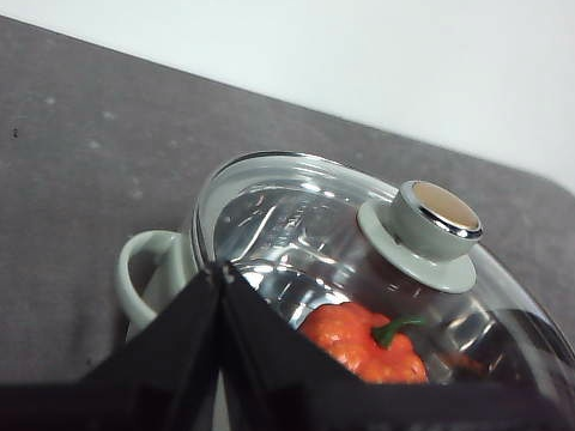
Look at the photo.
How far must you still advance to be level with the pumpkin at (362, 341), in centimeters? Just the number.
14.6
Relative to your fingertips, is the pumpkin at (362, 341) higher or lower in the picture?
lower
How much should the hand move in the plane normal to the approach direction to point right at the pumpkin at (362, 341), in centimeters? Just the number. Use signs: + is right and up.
8.3, -13.2
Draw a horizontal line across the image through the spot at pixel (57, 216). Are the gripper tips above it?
no
